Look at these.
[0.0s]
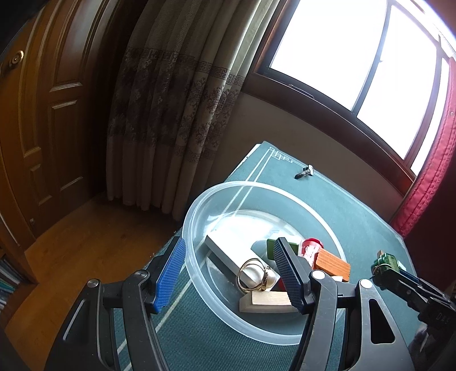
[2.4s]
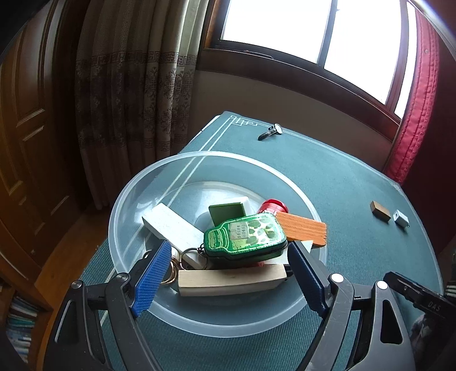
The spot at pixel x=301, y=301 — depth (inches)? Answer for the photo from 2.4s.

4.3

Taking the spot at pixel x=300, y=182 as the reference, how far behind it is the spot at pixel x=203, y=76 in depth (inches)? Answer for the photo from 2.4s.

14.2

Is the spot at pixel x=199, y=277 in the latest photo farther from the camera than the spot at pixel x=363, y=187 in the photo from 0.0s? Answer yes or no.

no

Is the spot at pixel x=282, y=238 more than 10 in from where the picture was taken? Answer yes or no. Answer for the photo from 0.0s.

no

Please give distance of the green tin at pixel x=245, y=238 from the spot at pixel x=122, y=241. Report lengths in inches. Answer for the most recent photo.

4.2

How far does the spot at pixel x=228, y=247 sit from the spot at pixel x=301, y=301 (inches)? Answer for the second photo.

2.9

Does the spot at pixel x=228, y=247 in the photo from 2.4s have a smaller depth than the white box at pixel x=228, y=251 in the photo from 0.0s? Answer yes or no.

yes

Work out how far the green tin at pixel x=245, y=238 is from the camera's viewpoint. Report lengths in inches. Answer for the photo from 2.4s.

4.8

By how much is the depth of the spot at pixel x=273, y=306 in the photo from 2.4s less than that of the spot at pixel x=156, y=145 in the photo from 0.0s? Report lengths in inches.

25.8

